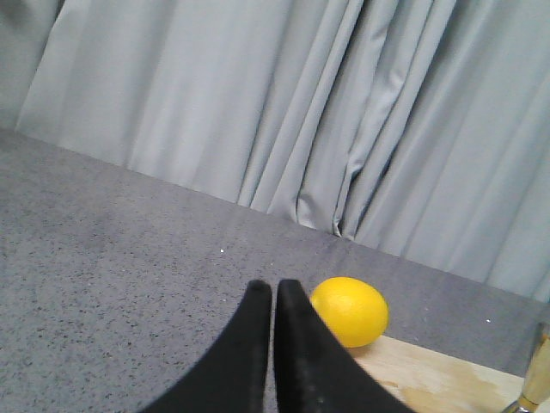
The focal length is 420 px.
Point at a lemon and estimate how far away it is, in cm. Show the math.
Position in the image: (350, 305)
Edge pixels: (328, 279), (376, 337)
Span in pixels = √((376 - 328)² + (337 - 279)²) = 75 px
Actual span ≈ 7.0 cm
Depth = focal length × actual span / span in pixels = 420 × 7.0 / 75 = 39.2 cm
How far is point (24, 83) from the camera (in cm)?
66.5
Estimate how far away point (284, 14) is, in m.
0.674
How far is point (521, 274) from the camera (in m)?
0.860
